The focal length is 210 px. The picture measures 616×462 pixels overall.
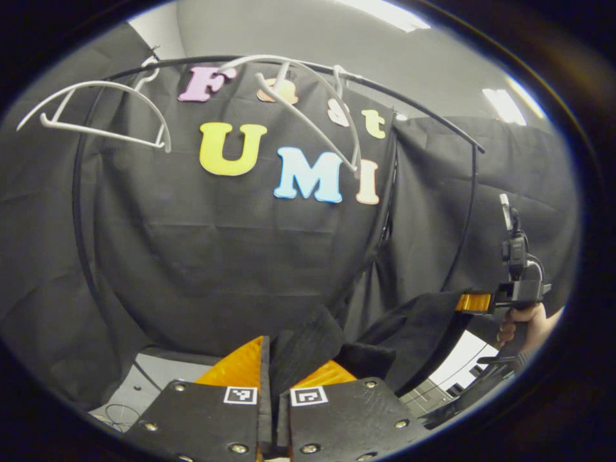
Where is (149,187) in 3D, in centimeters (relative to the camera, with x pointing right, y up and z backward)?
(-70.2, 22.9, -69.5)

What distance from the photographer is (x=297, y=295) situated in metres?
1.090

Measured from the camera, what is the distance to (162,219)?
2.460 ft

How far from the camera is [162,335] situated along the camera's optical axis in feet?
2.740

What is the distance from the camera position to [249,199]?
2.965ft

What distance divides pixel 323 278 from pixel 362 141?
985 mm

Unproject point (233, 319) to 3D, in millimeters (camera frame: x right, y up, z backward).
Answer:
(-388, -555, -962)

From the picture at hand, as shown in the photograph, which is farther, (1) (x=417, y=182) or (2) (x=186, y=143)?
(1) (x=417, y=182)

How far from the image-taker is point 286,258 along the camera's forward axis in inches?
40.33

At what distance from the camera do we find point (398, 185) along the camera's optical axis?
1253 mm

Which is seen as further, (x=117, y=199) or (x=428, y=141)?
(x=428, y=141)

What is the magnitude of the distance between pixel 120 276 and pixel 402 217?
169.1 centimetres

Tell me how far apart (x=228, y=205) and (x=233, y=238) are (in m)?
0.178

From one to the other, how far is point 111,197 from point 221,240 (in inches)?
24.39

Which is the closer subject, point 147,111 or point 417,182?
point 147,111

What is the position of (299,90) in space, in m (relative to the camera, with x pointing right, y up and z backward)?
(-0.005, 0.946, -0.950)

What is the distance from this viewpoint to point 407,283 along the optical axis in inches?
44.73

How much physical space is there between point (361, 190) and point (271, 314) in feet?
3.120

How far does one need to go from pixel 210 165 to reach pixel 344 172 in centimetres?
70.0

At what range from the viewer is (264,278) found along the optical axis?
99.4 cm

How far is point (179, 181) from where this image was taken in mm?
759
